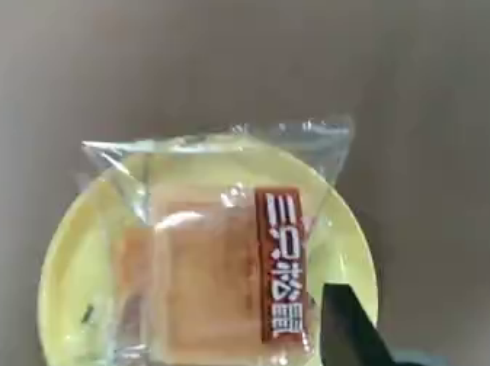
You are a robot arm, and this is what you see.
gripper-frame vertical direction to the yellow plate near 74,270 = down
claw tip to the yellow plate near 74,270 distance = 17.7 cm
